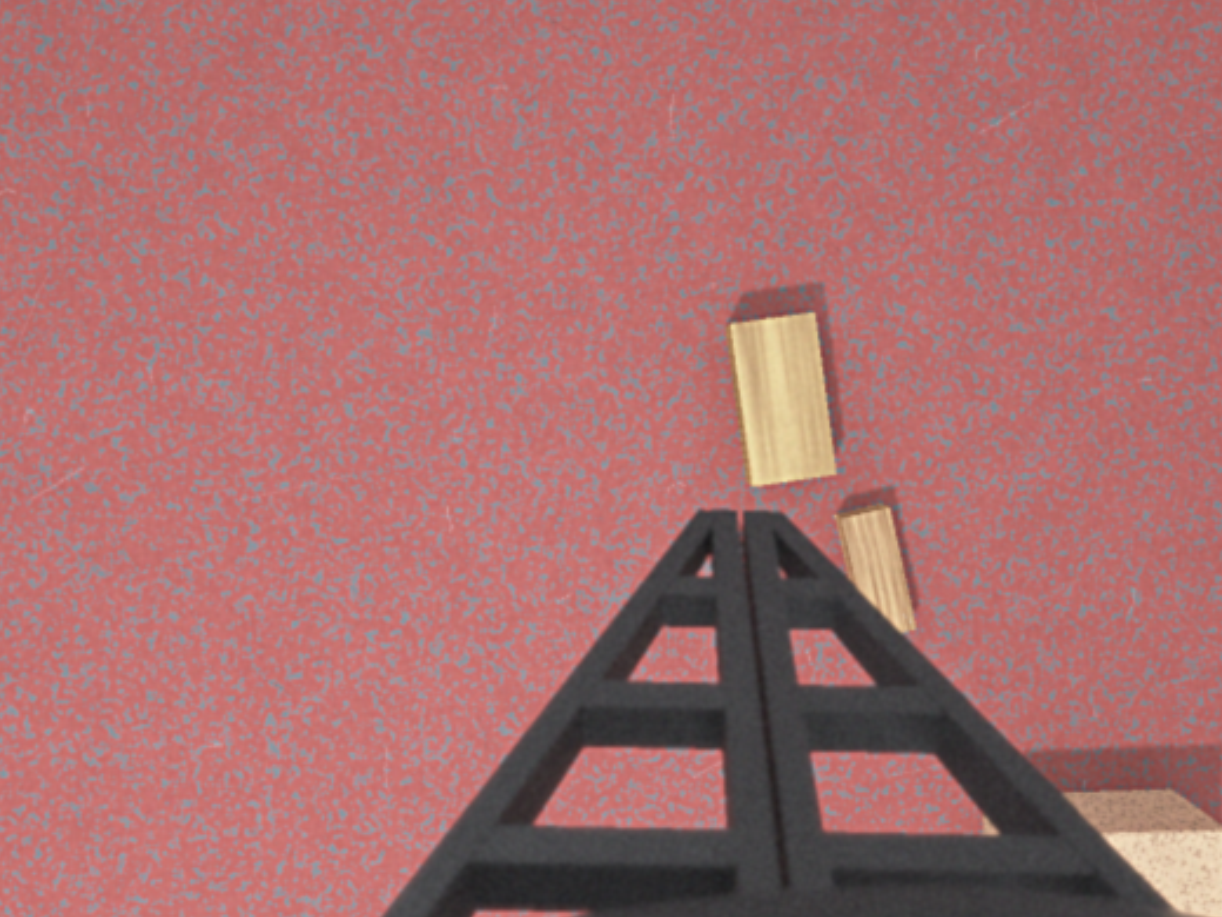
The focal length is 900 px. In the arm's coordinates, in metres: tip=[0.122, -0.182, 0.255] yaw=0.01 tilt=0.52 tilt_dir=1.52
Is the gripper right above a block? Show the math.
Block: pixel (781, 398)
Spot straight below the gripper: (658, 435)
Offset right in the image ≈ 0.046 m
Offset up in the image ≈ 0.016 m
Image right, in the arm's axes = (cos(yaw), sin(yaw)) = (cos(0.01), sin(0.01)) = (1.000, 0.010)
Image up, in the arm's axes = (-sin(yaw), cos(yaw)) = (-0.010, 1.000)
Move = offset right · image right + offset up · image up = 0.046 · (1.000, 0.010) + 0.016 · (-0.010, 1.000) = (0.046, 0.016) m
Target = tip + move = (0.122, -0.182) + (0.046, 0.016) = (0.168, -0.166) m
Distance to move = √(0.046² + 0.016²) = 0.049 m
Lined up (within 0.02 m)? 0.049 ≥ 0.02, so no
